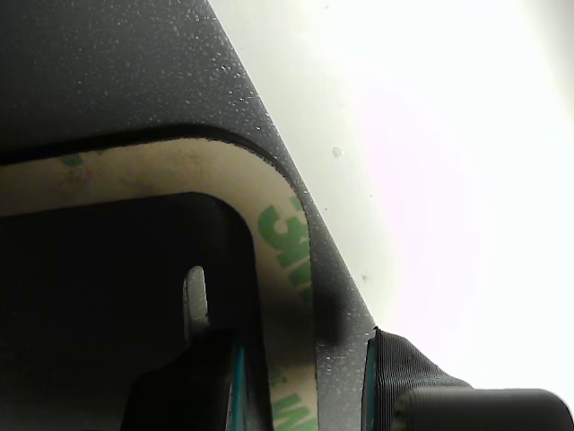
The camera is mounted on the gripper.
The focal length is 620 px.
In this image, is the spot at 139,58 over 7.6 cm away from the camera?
yep
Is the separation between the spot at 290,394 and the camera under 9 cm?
nope
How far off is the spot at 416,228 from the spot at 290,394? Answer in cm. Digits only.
4.6
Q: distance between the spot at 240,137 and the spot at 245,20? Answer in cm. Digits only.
2.2
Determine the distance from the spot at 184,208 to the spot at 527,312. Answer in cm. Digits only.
8.8
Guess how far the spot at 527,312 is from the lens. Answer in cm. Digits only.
14.5
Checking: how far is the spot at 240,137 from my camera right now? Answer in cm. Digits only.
11.0
